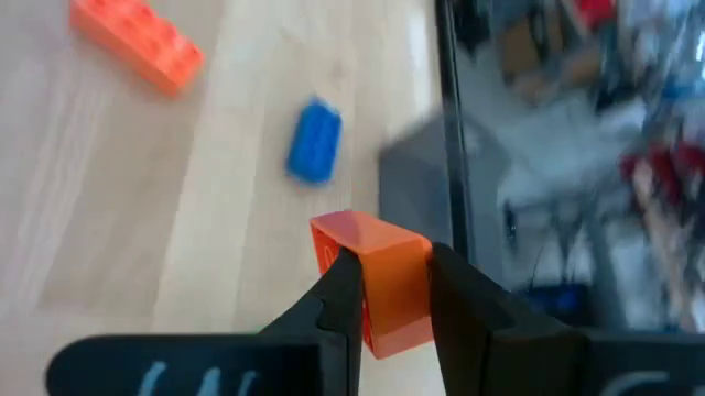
Q: Could you tell me how far apart the point at (499, 24) and the point at (195, 206) really are? Answer in a sentence.
A: The point at (195, 206) lies at a distance from the point at (499, 24) of about 384.9 cm.
Q: Looking at this photo, would you say the point at (524, 310) is nearer to the camera than the point at (430, 160)?
A: Yes.
Q: what is distance of the point at (345, 98) to the camera
Answer in a sentence.
A: From where the picture was taken, the point at (345, 98) is about 34.9 cm away.
